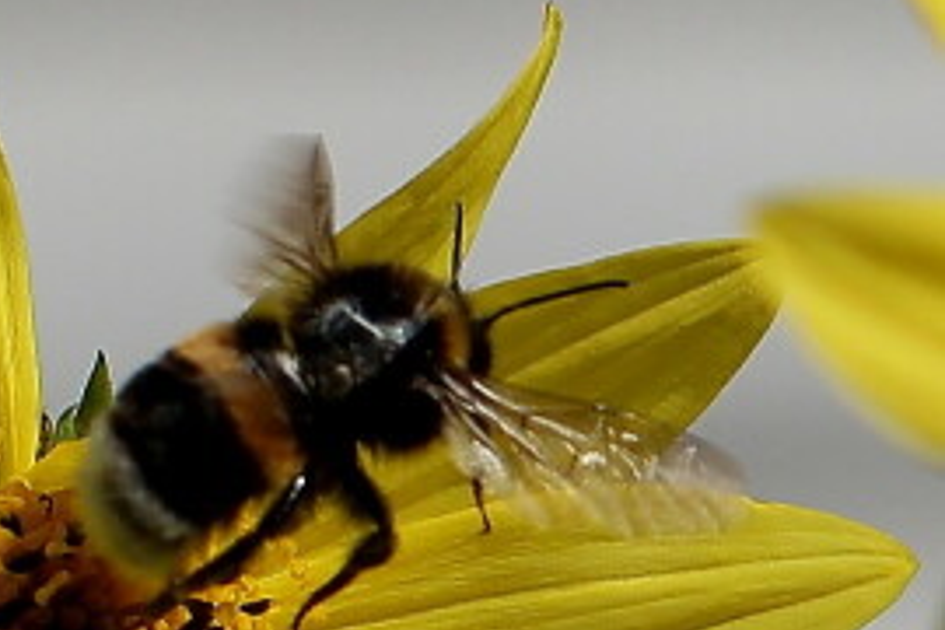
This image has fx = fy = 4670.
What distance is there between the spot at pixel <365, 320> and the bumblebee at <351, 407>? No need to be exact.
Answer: 3mm
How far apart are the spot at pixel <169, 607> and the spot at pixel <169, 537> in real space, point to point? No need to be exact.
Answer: 11mm
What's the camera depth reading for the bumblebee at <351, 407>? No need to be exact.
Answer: 175mm
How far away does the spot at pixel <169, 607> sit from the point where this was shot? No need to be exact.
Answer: 179mm
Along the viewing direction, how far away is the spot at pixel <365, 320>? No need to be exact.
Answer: 175mm
